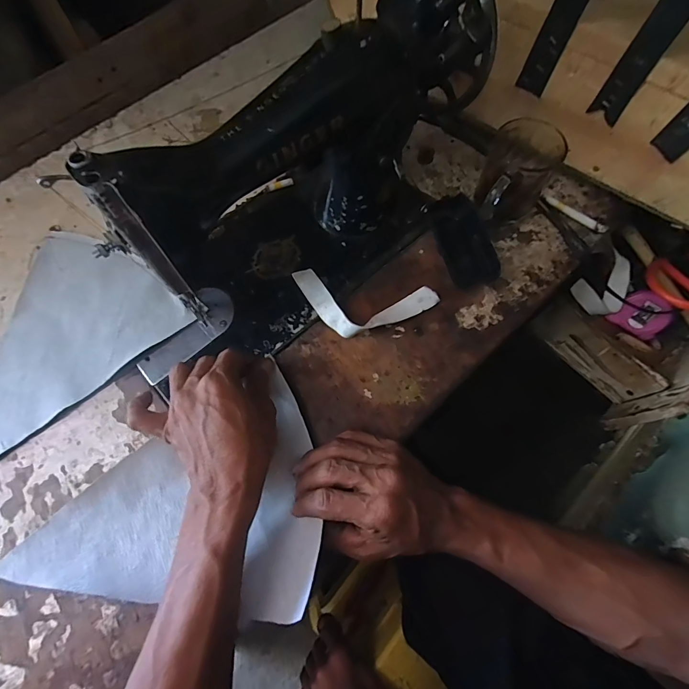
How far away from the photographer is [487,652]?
412 millimetres

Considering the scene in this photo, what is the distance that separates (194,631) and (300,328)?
263 mm

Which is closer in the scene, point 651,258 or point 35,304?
point 35,304

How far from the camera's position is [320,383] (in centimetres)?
38.1

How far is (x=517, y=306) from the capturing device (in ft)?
1.330

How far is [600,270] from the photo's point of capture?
0.500 metres

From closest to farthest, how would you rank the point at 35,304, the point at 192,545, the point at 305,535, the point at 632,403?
1. the point at 192,545
2. the point at 305,535
3. the point at 35,304
4. the point at 632,403

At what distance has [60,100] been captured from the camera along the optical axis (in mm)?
541

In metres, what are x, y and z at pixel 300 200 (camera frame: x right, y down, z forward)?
(-0.055, -0.178, 0.465)

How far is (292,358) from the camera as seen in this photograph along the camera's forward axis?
391mm

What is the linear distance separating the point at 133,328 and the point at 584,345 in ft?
1.790

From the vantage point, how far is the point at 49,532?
0.327m

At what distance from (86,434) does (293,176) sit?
367 mm

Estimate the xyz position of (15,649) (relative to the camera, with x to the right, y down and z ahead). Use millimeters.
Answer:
(-264, 244, 301)

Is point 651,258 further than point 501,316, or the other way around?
point 651,258

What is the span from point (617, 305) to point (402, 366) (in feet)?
1.064

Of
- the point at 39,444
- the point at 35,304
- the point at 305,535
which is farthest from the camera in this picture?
the point at 35,304

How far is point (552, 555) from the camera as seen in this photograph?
0.313 meters

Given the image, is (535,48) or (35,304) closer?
(535,48)

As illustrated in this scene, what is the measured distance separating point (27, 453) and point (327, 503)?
300 millimetres

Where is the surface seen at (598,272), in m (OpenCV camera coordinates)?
(0.339, -0.096, 0.501)

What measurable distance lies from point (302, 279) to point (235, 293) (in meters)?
0.076

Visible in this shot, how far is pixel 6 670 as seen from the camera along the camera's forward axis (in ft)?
0.973
